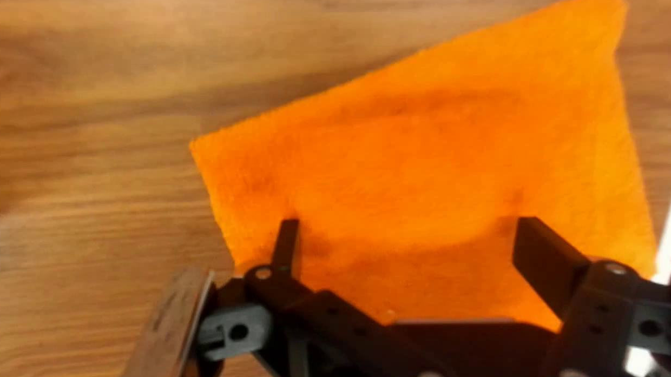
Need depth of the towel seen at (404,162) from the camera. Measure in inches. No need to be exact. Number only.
6
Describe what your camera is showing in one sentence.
A bright orange cloth lies on a wood-grain surface, with my dark gripper fingers reaching over its near side.
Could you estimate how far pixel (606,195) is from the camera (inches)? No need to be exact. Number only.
7
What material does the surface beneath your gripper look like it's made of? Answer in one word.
Wood
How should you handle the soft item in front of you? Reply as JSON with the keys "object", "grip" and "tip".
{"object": "orange cloth", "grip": "pinch a fold or an edge between the fingers", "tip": "lift slowly so it doesn't slip, and avoid scraping the surface underneath"}
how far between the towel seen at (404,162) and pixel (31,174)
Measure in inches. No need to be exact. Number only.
6
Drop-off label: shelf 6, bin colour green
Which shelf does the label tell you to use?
Shelf 6
